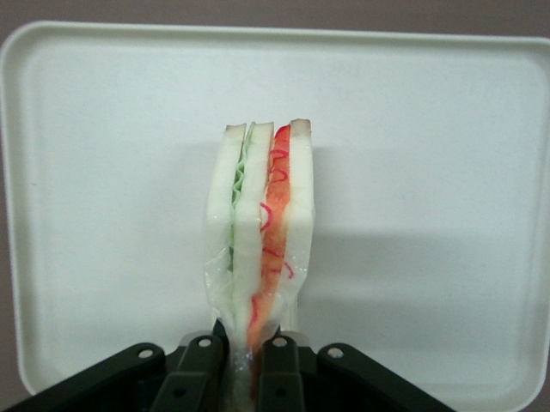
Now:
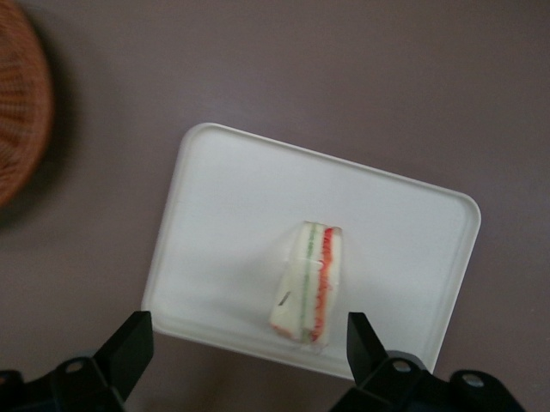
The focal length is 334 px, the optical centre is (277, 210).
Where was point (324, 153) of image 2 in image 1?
[258, 29]
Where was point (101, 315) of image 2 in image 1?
out of view
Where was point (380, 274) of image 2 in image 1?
[412, 225]
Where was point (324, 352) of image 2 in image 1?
hidden
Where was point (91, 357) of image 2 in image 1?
on the gripper
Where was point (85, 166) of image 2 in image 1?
out of view
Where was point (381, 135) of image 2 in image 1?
out of view
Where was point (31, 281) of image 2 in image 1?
out of view
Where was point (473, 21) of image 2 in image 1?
out of view
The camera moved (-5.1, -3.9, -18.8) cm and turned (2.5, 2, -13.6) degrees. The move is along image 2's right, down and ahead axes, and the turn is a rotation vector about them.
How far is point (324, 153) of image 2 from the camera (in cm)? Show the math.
In image 1: (258, 29)
Lens distortion: small
With the camera's turn undone = (258, 29) rotated by (-2.5, -2, 13.6) degrees = (287, 46)
Parallax in y = 46 - 153 = -107 px
Pixels from centre = 46 - 210 = -164 px
Depth = (focal length * move down - pixels from centre * move ahead) / parallax = (334 * (-3.9) - (-164) * (-18.8)) / (-107) = (-1302.6 - 3083.2) / (-107) = -4385.8 / (-107) = 41.0 cm
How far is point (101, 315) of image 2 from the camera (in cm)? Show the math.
In image 1: out of view, so can't triangulate
Depth ~ 42.0 cm
